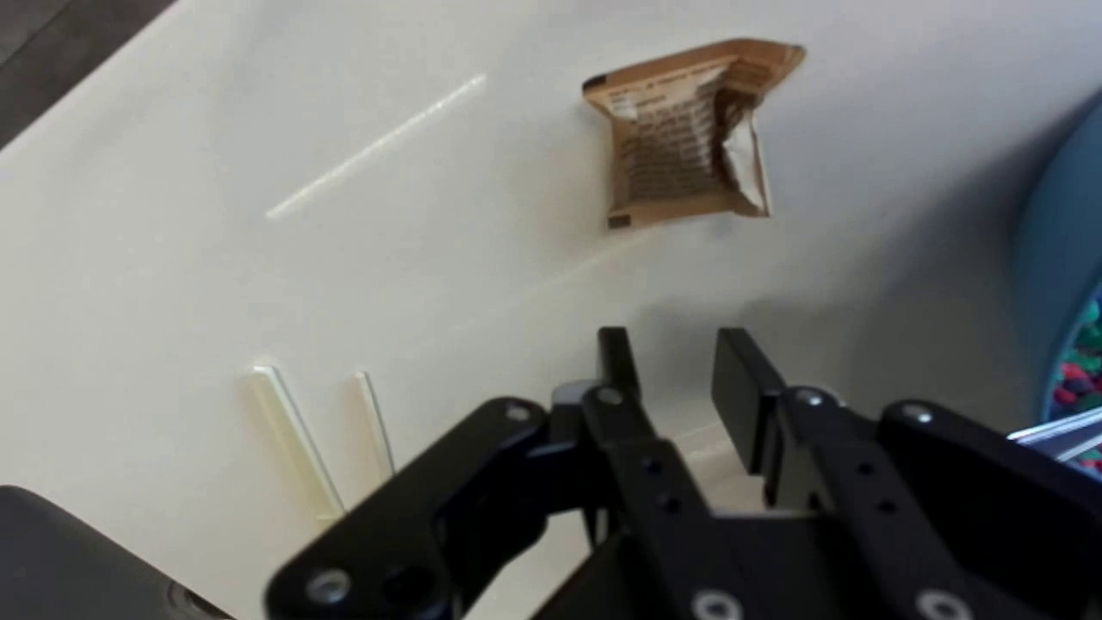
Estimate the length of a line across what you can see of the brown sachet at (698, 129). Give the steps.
True size ≈ 4.6 cm
Endpoints: (691, 48), (706, 214)
Size in the image = √((706 - 691)² + (214 - 48)²) = 167 px
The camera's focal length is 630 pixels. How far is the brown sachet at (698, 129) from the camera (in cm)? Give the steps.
Distance = focal length × true size / size in the image = 630 × 4.6 / 167 = 17.4 cm
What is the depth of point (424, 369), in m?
0.23
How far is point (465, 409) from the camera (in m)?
0.24
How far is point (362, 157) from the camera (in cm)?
18.8
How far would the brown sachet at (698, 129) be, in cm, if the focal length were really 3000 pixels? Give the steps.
Distance = focal length × true size / size in the image = 3000 × 4.6 / 167 = 82.6 cm
